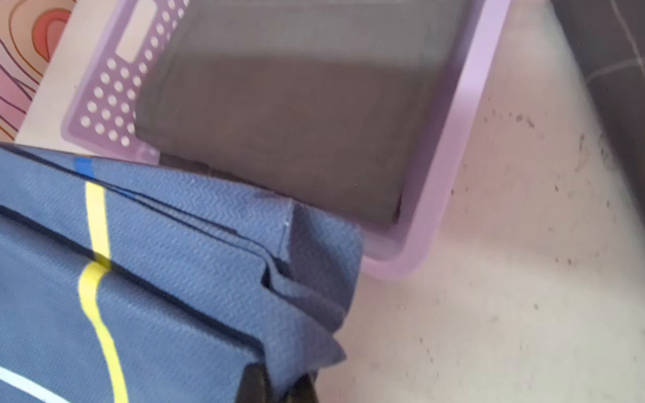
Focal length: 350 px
Distance of the surface at [11, 374] from the lens, in centimetres? No need to be exact. Number only.
17
What's the camera depth reading for the surface at [486, 180], in centimetres? No need to be exact. Number only.
24
what depth is the surface at [301, 11] at
Use centimetres. No need to be exact. Number only.
29
